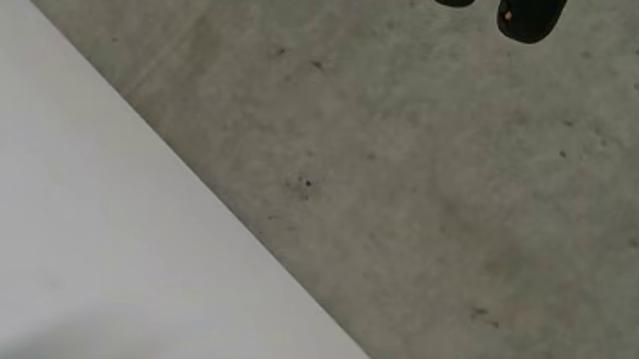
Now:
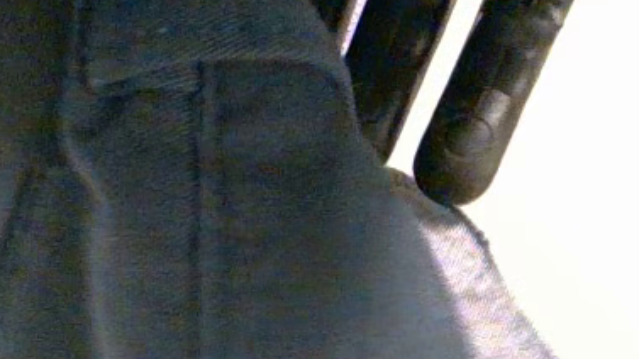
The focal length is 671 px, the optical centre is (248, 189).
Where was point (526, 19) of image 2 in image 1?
moved
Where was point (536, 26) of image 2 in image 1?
moved
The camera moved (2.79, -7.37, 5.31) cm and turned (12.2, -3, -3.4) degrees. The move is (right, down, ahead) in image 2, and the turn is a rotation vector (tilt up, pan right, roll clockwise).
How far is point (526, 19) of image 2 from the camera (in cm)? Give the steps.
In image 1: it moved, so can't triangulate
Depth ≈ 12.3 cm
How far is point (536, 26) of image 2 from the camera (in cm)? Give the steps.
In image 1: it moved, so can't triangulate
Depth ≈ 12.3 cm
